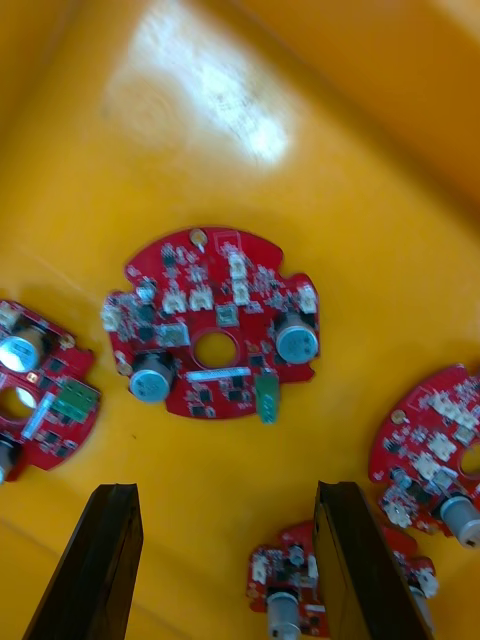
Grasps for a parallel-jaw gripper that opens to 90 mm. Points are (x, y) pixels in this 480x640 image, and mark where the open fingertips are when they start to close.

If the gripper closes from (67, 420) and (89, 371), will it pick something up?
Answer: Yes

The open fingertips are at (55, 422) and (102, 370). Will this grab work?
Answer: Yes

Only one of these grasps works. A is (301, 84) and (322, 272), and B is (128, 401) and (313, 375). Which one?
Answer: B

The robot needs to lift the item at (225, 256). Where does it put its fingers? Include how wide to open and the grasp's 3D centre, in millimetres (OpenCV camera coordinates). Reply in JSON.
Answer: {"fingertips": [[167, 404], [170, 205]], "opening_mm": 89, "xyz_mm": [-27, 0, 172]}

